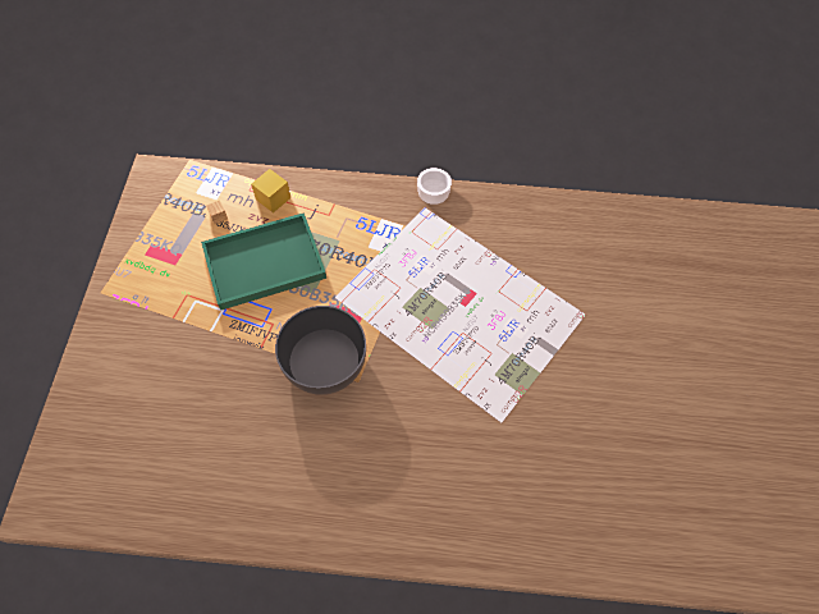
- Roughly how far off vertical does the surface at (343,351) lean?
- about 90°
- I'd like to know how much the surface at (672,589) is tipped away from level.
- about 0°
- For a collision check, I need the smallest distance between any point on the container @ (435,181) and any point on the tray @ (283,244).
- about 7.1 inches
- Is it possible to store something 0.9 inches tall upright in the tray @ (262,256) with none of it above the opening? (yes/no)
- no
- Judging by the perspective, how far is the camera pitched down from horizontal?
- about 62°
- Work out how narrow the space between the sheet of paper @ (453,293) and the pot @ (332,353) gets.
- about 1.3 inches
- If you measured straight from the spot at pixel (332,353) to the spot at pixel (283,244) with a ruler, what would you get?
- about 7.7 inches
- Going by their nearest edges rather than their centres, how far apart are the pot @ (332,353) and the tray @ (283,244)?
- about 2.7 inches
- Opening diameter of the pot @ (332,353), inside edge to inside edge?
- about 4.5 inches
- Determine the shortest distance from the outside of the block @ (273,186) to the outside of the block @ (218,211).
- about 2.0 inches
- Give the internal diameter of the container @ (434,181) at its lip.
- about 1.7 inches
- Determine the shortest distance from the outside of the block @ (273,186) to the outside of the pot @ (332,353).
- about 8.2 inches
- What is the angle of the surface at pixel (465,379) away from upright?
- about 90°
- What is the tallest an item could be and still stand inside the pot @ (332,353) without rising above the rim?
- about 1.9 inches
